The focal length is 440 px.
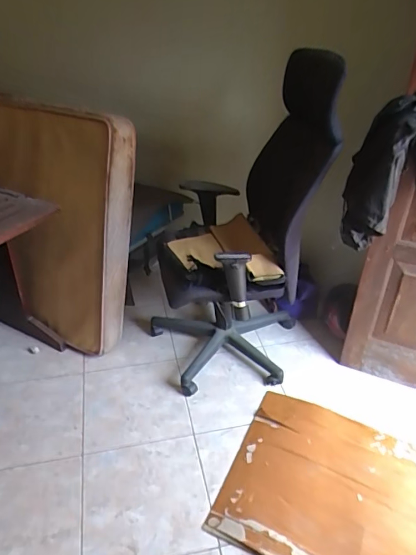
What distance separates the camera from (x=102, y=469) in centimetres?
153.3

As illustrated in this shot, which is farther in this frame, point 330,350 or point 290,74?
point 330,350

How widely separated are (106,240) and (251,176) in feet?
2.318

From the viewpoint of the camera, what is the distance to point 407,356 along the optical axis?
180.5 centimetres

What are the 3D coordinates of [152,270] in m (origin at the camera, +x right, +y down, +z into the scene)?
(-0.312, -0.039, 2.473)

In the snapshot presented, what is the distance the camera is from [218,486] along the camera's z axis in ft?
4.883

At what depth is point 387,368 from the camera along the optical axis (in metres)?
1.874

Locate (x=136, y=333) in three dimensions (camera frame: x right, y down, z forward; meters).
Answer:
(-0.346, 0.269, 2.132)

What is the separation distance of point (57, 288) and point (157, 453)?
0.840 metres

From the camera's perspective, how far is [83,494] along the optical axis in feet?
4.825

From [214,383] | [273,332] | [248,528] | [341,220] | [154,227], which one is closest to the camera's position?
[248,528]

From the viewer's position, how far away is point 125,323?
2.162 m

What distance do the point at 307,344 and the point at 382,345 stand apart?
36.0 cm

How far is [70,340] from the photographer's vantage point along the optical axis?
198.1cm

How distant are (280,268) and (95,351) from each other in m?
0.883

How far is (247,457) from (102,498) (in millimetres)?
508

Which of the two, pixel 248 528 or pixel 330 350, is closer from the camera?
pixel 248 528

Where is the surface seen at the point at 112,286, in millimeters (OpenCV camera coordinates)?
(-399, 38, 1846)

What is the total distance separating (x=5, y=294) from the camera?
2.142 m

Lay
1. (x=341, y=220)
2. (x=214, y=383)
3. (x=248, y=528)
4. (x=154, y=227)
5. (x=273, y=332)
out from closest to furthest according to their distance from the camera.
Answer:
(x=248, y=528) < (x=341, y=220) < (x=214, y=383) < (x=273, y=332) < (x=154, y=227)

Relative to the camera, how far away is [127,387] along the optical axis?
5.967 ft

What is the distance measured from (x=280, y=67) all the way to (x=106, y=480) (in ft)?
5.490

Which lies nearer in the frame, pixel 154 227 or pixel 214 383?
pixel 214 383
